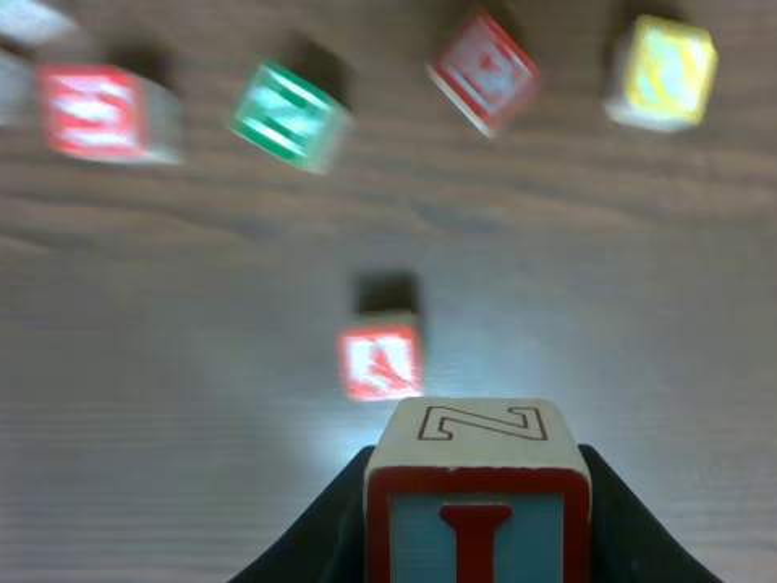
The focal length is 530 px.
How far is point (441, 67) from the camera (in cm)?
19.7
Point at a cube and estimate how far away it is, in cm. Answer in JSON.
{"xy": [483, 70], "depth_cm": 19.7}
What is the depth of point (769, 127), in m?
0.236
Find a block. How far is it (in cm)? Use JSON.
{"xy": [479, 486], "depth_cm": 6.9}
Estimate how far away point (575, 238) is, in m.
0.241
